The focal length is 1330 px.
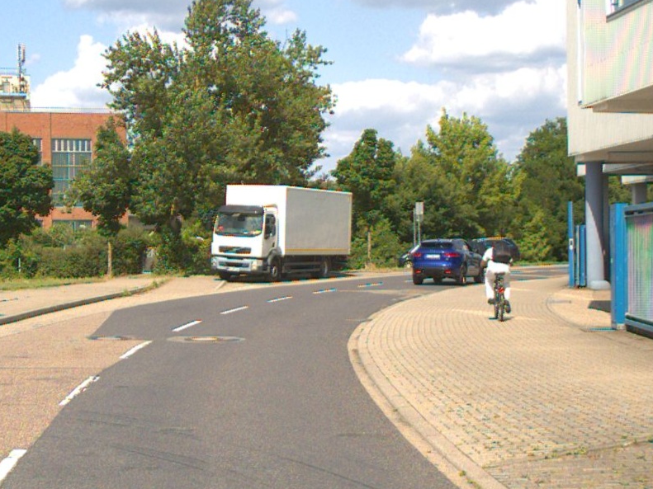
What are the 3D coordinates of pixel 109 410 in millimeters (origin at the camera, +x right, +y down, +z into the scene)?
(-2098, 1533, 12773)

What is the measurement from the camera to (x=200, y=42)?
55.8 meters

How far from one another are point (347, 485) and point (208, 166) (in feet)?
144

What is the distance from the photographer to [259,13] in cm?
5594

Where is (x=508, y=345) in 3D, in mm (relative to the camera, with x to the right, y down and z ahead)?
(2768, 1483, 20873)

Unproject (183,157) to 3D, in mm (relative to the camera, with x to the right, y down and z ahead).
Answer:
(-5697, -3320, 52842)

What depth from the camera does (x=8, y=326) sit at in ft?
84.6

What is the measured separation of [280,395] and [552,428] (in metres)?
3.52

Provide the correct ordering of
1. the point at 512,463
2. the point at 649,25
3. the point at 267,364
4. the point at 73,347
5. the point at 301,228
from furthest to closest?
1. the point at 301,228
2. the point at 649,25
3. the point at 73,347
4. the point at 267,364
5. the point at 512,463

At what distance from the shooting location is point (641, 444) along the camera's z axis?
10819 millimetres

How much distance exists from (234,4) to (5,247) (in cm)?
2886

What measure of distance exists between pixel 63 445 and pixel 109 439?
0.46 meters

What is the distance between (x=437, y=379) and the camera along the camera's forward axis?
16053 millimetres

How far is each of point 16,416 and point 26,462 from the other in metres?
2.63

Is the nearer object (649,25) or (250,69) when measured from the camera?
(649,25)

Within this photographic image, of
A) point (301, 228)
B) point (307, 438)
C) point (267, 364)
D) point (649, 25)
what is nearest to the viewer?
point (307, 438)

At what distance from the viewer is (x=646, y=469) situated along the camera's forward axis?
9.86m

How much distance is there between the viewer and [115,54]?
181 feet

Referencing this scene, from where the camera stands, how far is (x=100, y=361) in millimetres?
18307

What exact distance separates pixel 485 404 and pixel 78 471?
5.38m

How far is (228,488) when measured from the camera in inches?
339

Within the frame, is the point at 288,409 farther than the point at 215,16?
No
